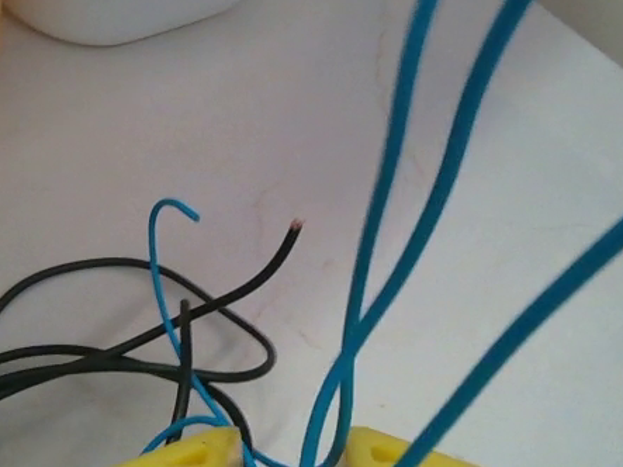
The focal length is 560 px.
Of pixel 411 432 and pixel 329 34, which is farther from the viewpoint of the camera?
pixel 329 34

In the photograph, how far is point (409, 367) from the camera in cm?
22.4

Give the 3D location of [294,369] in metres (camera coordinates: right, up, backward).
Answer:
(-0.006, -0.050, -0.203)

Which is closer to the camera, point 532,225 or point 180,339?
point 180,339

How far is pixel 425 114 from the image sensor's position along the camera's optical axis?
13.23 inches

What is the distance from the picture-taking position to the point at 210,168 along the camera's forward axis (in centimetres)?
24.4

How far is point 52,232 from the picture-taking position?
195mm

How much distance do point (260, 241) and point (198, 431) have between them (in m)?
0.084

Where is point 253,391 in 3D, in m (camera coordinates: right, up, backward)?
(-0.020, -0.055, -0.191)

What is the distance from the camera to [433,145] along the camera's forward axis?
12.66 inches

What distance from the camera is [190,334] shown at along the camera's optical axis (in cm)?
18.5

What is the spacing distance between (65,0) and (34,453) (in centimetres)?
17.8

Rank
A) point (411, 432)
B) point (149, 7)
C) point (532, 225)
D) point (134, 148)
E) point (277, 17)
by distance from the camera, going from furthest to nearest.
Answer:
point (277, 17) → point (532, 225) → point (149, 7) → point (134, 148) → point (411, 432)

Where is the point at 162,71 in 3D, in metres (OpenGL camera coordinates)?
(-0.073, 0.079, -0.267)

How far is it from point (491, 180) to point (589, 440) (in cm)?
14.6

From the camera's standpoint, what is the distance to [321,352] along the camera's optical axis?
211mm

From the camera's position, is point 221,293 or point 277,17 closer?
point 221,293

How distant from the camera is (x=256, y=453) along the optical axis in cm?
17.7

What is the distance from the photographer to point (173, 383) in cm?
18.1

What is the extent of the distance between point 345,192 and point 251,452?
5.32 inches

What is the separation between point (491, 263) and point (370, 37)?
17.3 centimetres

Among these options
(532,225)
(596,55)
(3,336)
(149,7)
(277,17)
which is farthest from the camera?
(596,55)

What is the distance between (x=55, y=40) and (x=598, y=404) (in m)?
0.299
